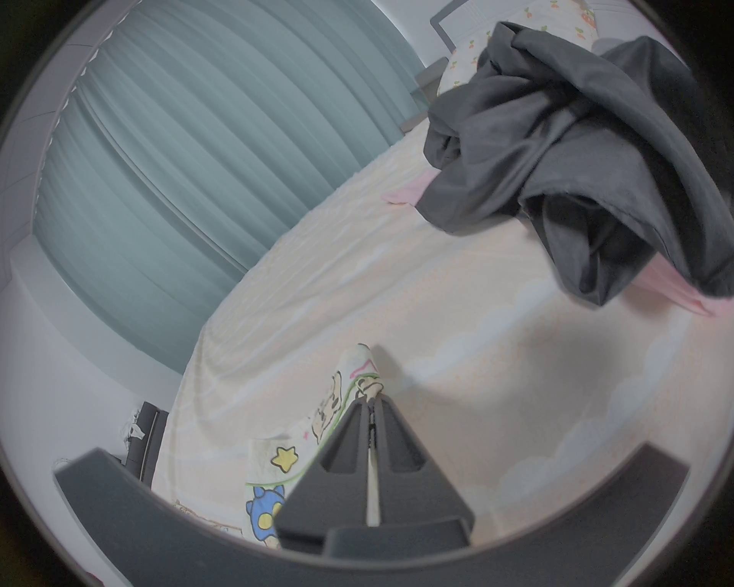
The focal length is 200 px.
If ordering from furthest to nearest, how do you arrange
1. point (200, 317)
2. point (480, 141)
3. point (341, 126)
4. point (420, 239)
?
1. point (200, 317)
2. point (341, 126)
3. point (420, 239)
4. point (480, 141)

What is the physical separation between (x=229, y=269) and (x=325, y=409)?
1.394 metres

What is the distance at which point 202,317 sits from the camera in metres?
1.309

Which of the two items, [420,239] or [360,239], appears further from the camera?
[360,239]

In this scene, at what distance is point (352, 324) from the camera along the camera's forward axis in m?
0.179

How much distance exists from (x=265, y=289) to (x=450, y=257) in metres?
0.459

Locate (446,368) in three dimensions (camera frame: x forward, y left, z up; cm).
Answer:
(10.5, -4.6, -4.2)

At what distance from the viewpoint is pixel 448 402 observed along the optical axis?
0.304ft

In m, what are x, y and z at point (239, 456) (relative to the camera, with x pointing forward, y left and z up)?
(0.155, 0.139, -0.178)

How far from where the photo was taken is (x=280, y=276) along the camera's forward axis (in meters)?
0.450

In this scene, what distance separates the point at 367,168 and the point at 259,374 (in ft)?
2.371

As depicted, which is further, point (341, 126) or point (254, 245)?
point (254, 245)

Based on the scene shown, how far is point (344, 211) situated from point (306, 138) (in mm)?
818

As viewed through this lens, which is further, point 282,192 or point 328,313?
point 282,192

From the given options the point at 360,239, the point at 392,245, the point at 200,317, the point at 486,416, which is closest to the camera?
the point at 486,416

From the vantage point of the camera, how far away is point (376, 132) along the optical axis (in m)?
0.931

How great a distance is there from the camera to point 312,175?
0.991 meters

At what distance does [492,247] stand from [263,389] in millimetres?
273

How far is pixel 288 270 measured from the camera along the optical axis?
433mm

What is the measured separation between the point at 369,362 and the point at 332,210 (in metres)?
0.515

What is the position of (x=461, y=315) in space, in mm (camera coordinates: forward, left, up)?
(119, -61, -13)

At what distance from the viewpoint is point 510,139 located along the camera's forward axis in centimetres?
9.2

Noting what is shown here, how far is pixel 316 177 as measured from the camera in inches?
39.42
